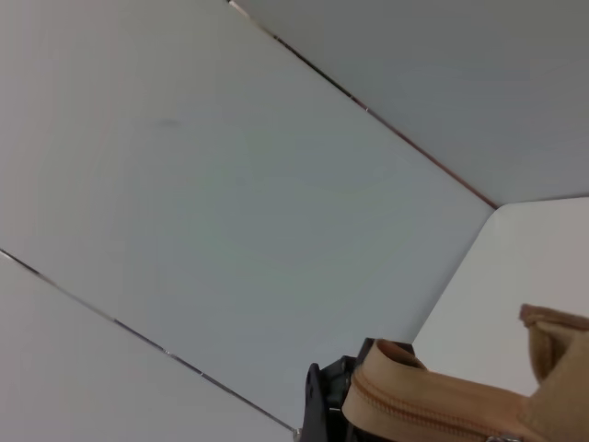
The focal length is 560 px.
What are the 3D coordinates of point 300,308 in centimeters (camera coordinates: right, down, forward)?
(-0.1, 10.9, 71.2)

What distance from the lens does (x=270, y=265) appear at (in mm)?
701

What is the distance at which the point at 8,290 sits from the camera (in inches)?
24.91

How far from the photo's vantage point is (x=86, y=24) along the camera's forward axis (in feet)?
2.094

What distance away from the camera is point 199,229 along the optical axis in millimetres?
679

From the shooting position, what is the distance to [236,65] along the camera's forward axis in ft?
2.233

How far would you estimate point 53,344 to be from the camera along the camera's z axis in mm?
646

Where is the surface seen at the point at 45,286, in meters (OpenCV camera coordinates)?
(-0.291, 0.073, 0.641)

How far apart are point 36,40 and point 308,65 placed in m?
0.314

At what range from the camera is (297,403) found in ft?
2.349

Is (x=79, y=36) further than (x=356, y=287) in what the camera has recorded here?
No

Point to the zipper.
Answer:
(433, 411)

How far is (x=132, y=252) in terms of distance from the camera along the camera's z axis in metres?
0.662

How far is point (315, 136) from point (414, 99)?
0.452 ft

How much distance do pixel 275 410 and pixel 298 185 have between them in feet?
0.941

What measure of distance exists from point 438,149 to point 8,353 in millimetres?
563
